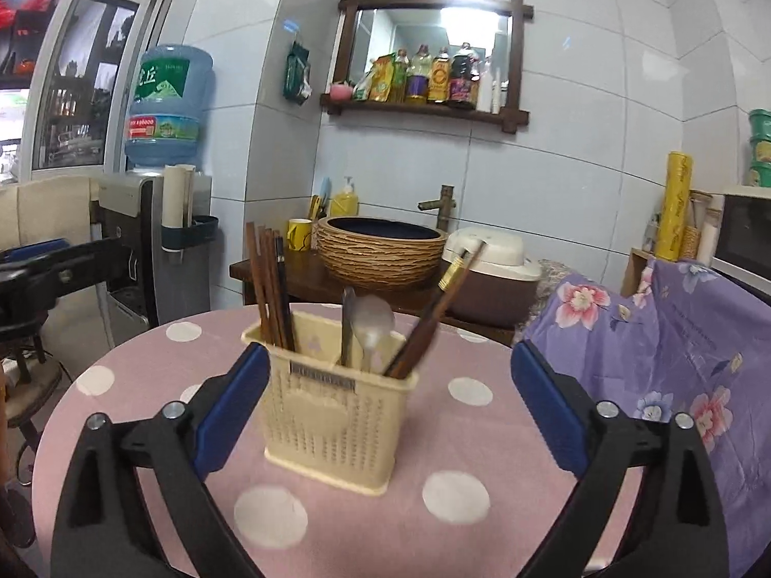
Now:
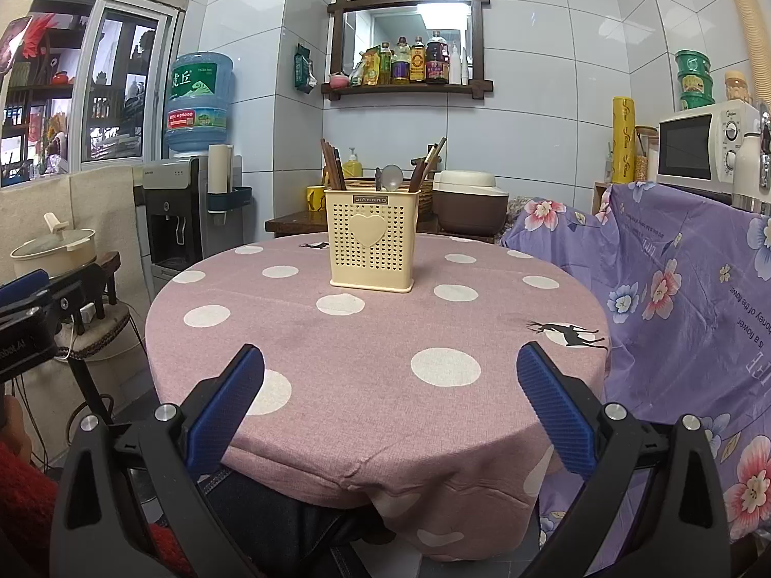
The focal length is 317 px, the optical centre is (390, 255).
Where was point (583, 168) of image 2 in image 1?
[622, 231]
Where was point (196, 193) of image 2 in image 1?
[147, 223]
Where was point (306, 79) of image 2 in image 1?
[299, 87]
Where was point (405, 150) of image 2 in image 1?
[414, 186]
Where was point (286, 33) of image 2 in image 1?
[280, 28]
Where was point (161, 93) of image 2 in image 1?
[132, 90]
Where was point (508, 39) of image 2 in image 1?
[551, 63]
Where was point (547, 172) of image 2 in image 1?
[579, 231]
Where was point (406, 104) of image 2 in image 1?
[420, 129]
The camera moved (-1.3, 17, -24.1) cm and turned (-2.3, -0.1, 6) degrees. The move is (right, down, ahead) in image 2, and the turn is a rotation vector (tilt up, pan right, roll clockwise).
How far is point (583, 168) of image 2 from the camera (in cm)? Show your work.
Match in image 1: (622, 231)
Lens distortion: too large to triangulate
Estimated depth ≈ 119.1 cm
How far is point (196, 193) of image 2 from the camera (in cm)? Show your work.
Match in image 1: (147, 223)
Lens distortion: too large to triangulate
Estimated depth ≈ 92.3 cm
